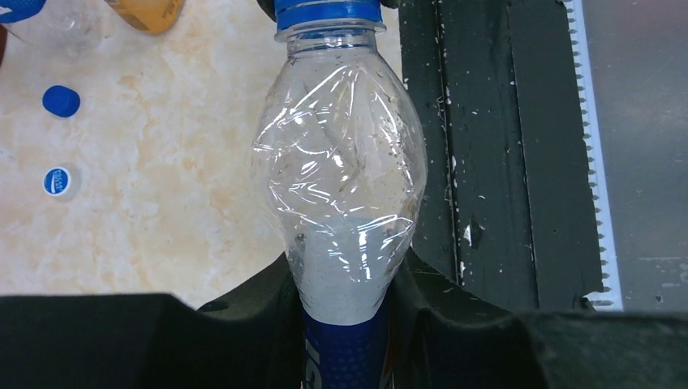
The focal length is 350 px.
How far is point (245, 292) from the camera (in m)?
0.084
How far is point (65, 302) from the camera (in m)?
0.033
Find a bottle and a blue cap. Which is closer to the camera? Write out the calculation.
Bottle: at (340, 168), depth ~ 8.7 cm
Blue cap: at (61, 97), depth ~ 34.5 cm
Depths: 8.7 < 34.5
Closer to the camera: bottle
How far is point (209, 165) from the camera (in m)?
0.335
